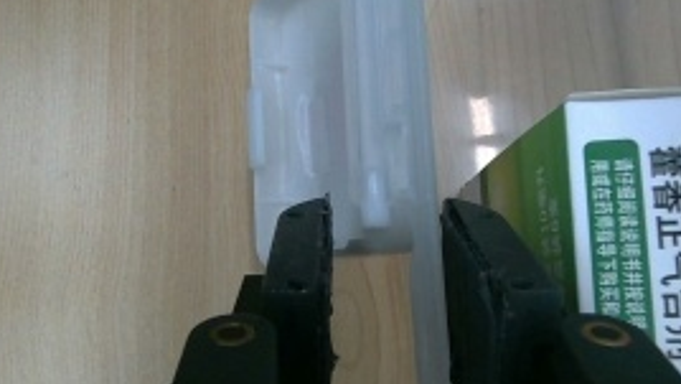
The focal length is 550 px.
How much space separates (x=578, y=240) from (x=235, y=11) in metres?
0.152

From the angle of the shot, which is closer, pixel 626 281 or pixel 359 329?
pixel 626 281

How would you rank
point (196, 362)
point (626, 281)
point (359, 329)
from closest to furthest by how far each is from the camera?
point (196, 362) → point (626, 281) → point (359, 329)

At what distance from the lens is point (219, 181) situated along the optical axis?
19.0 cm

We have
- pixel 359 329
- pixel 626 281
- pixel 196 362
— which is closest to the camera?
pixel 196 362

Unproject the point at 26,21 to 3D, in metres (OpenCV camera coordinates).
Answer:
(-0.115, -0.062, 0.204)

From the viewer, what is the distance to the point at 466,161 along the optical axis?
0.187 meters

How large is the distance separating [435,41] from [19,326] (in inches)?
6.84

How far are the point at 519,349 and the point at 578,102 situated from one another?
45 mm

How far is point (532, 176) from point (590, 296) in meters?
0.022

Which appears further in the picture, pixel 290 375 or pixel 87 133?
pixel 87 133

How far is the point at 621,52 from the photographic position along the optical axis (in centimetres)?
19.0

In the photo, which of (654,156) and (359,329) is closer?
(654,156)

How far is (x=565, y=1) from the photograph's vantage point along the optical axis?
0.193 metres

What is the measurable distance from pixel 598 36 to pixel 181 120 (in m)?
0.147

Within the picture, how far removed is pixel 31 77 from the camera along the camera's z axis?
200mm

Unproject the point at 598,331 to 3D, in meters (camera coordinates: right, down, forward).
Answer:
(0.033, 0.018, 0.070)

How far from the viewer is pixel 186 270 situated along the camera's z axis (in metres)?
0.186

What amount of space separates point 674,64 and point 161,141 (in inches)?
7.00

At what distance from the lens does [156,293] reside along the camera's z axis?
0.608 ft

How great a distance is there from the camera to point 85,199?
192mm

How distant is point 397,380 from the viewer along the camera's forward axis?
17.7 cm

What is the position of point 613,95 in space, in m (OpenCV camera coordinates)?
(0.046, -0.016, 0.093)
